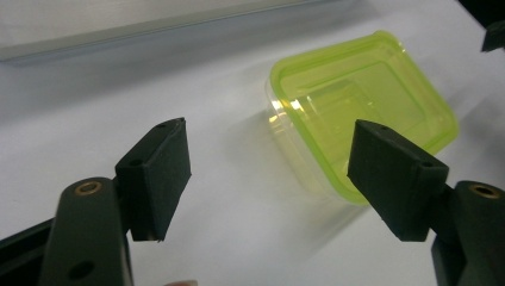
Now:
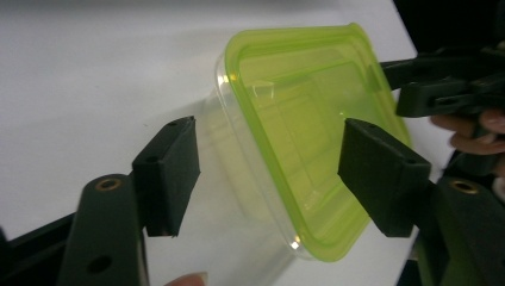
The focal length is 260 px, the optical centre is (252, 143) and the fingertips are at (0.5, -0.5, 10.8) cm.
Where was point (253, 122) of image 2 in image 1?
[298, 123]
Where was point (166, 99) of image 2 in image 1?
[239, 113]
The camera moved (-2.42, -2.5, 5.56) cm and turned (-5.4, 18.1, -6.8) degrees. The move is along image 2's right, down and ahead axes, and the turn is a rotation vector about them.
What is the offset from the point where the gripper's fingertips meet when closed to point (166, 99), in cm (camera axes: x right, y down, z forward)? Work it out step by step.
Match in image 1: (239, 113)
Lens distortion: small
With the camera's turn undone = (239, 113) rotated by (5.4, -18.1, 6.8) degrees = (157, 78)
Disparity in y = 78 - 99 = -21 px
Pixels from centre = 78 - 143 = -65 px
Depth = (focal length · move down - pixels from centre · move ahead) / disparity = (260 · (-2.5) - (-65) · 5.56) / (-21) = (-650 - (-361.4)) / (-21) = -288.6 / (-21) = 13.7 cm
Right of the camera = (x - centre x) · depth / focal length = (166 - 252) · 13.7 / 260 = -4.5 cm
Down from the camera = (y - centre y) · depth / focal length = (99 - 143) · 13.7 / 260 = -2.3 cm
From the fingertips = (right, down, depth) - fingertips = (-4.5, -2.3, 13.7) - (0.5, -0.5, 10.8) = (-5.0, -1.8, 2.9) cm
Between the fingers? no
